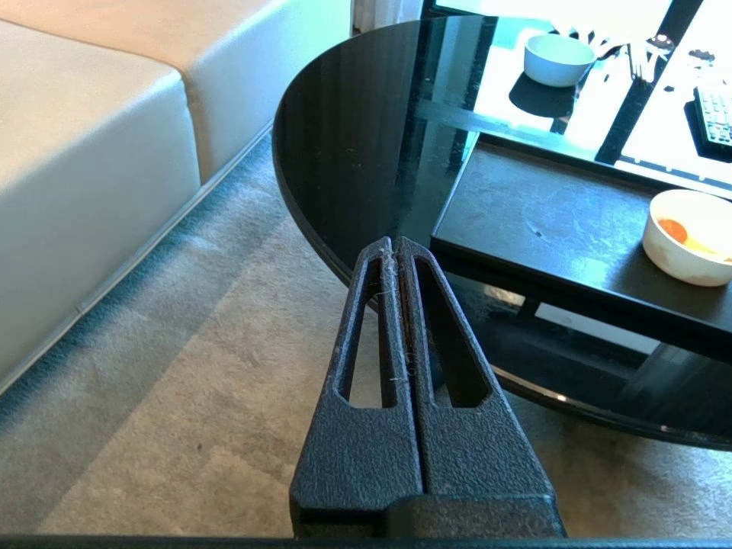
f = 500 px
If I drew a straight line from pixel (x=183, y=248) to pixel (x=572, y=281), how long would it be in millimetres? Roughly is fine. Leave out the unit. 912
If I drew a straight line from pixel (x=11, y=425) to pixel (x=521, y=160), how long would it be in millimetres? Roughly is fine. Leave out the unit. 921
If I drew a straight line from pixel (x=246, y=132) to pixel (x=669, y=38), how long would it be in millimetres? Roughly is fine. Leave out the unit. 935
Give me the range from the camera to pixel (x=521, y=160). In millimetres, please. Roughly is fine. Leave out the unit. 686
